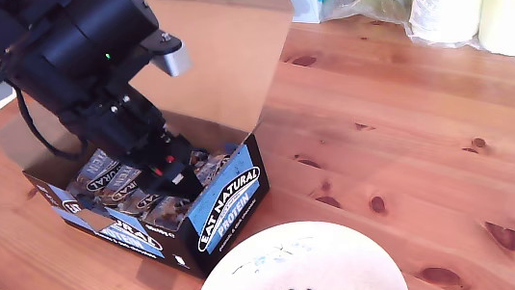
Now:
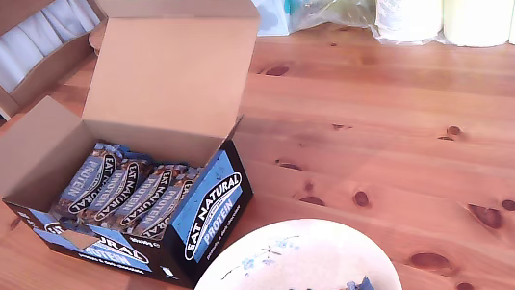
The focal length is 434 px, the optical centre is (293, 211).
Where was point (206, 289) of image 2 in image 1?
[217, 282]
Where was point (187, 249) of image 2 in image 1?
[200, 240]
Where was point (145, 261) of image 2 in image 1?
[159, 248]
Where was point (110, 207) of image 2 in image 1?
[127, 188]
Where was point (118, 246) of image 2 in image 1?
[134, 230]
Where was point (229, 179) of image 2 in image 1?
[248, 173]
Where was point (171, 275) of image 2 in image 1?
[183, 263]
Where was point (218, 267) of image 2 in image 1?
[230, 261]
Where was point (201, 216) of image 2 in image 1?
[217, 209]
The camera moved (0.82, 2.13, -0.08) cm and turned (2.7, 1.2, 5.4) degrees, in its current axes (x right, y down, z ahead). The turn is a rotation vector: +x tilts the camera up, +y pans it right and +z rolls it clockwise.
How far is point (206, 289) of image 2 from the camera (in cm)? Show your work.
In image 1: (217, 282)
Lens distortion: small
With the camera's turn undone = (217, 282) rotated by (-2.7, -1.2, -5.4) degrees = (215, 311)
Shift in y = 311 - 289 = 22 px
Pixels from centre = 311 - 211 = 100 px
Depth = (focal length * move down - pixels from centre * move ahead) / shift = (434 * 2.13 - 100 * (-0.08)) / 22 = (924.42 - (-8)) / 22 = 932.42 / 22 = 42.4 cm
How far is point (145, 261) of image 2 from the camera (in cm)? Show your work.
In image 1: (159, 248)
Lens distortion: small
With the camera's turn undone = (159, 248) rotated by (-2.7, -1.2, -5.4) degrees = (153, 282)
Shift in y = 282 - 261 = 21 px
Pixels from centre = 282 - 211 = 71 px
Depth = (focal length * move down - pixels from centre * move ahead) / shift = (434 * 2.13 - 71 * (-0.08)) / 21 = (924.42 - (-5.68)) / 21 = 930.1 / 21 = 44.3 cm
